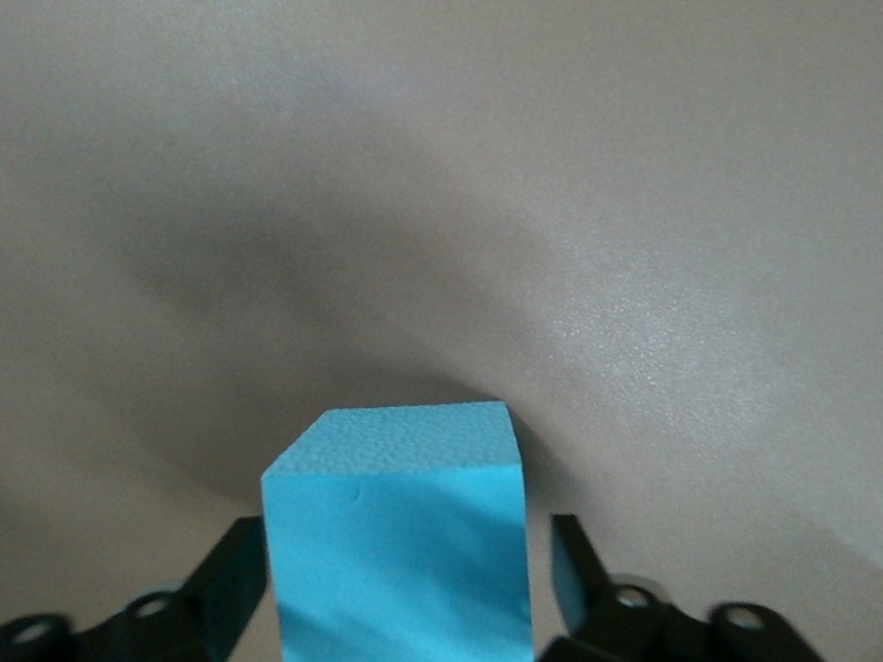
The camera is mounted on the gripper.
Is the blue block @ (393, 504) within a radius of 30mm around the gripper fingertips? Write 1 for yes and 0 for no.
0
